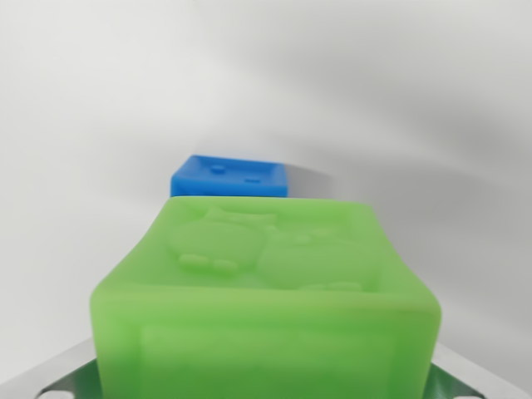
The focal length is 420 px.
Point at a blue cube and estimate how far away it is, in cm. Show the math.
Location: (204, 174)
Edges: (173, 175), (285, 176)
Span in pixels = √((285 − 173)² + (176 − 175)²) = 112 px
Real span ≈ 5.7 cm
Depth = focal length × real span ÷ span in pixels = 420 × 5.7 ÷ 112 = 21.4 cm
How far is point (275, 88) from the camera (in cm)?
22.8
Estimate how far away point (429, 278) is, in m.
0.261
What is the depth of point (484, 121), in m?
0.234
